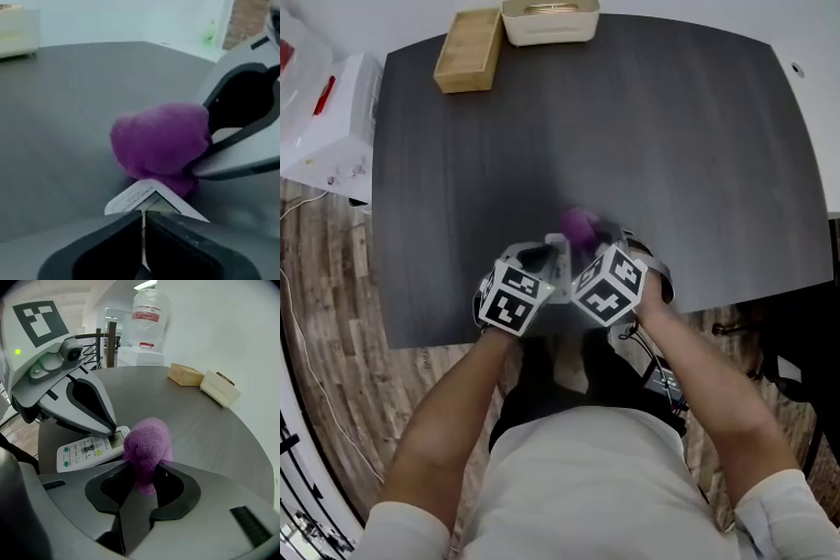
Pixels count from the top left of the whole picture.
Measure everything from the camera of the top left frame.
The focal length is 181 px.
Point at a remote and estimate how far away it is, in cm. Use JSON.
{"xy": [158, 200], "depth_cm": 12.7}
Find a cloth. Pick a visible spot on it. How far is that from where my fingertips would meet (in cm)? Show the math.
Where the fingertips would meet: at (152, 207), depth ≈ 11.0 cm
Cloth: at (160, 142), depth ≈ 11.2 cm
Forward = object depth - fingertip depth = 11.2 - 11.0 = 0.2 cm
Right of the fingertips ≈ 0.5 cm
Down from the fingertips ≈ -4.2 cm
Total distance = √(forward² + right² + down²) = √(0.2² + 0.5² + (-4.2)²) = 4.2 cm
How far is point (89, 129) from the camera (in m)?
0.22
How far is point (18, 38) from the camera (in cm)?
38.8
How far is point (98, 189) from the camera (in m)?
0.15
